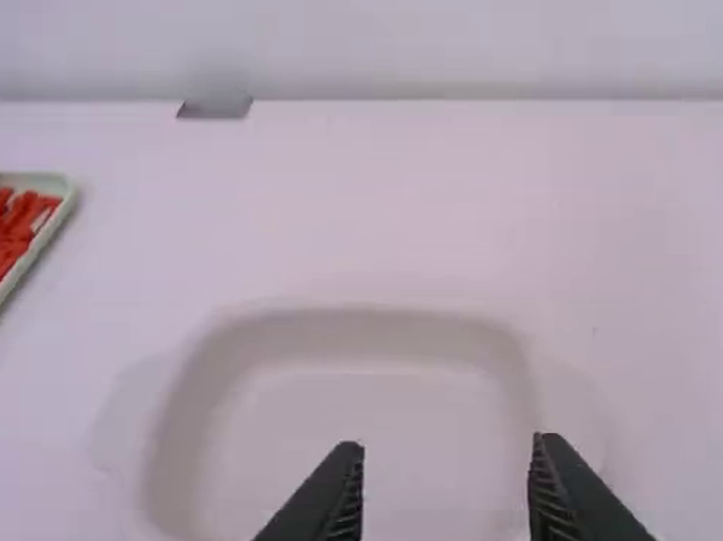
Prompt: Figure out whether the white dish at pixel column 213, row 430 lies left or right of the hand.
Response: left

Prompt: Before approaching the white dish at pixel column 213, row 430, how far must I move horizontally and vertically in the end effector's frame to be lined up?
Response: 12.5 cm to the left and 14.4 cm down

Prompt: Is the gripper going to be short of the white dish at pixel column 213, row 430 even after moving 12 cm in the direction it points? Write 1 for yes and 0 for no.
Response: 1

